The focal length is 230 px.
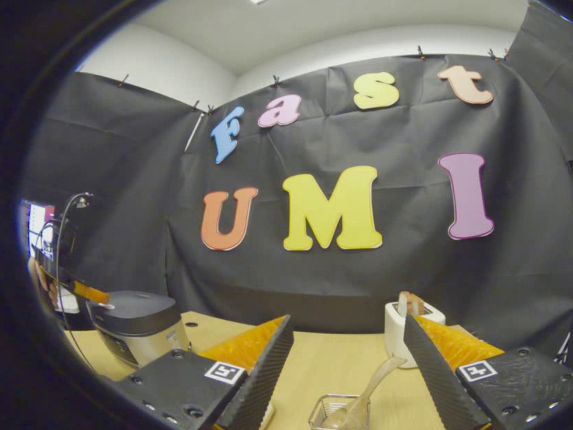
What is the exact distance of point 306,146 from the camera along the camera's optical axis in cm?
89.5

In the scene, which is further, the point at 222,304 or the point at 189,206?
the point at 189,206

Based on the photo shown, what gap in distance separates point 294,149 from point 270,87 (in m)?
0.653

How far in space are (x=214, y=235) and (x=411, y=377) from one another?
3.175ft

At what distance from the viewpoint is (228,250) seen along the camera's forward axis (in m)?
0.954

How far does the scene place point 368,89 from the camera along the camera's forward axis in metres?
0.822

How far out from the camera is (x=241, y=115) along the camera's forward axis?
124.5cm

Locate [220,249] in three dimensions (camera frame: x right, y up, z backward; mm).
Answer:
(-300, -164, -980)

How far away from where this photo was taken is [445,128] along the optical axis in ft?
1.964

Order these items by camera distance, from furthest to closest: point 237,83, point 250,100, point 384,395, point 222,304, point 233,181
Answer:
point 237,83 → point 250,100 → point 233,181 → point 222,304 → point 384,395

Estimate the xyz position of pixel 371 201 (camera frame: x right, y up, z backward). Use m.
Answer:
(0.268, 0.054, -0.686)

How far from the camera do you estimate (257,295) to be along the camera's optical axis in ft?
2.677

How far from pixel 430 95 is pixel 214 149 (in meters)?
1.155

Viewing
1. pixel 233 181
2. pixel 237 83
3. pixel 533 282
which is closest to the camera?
pixel 533 282

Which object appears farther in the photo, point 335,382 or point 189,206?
point 189,206

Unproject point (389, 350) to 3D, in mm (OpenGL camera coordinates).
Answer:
(221, -358, -400)

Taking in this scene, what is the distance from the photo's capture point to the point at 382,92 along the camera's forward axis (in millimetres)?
782

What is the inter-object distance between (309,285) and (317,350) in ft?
0.829

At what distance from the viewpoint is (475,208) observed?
50.1 centimetres

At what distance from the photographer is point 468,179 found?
1.720 feet

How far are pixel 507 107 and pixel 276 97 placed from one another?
1121 millimetres

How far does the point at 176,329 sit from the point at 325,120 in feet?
3.180

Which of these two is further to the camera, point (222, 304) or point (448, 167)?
point (222, 304)
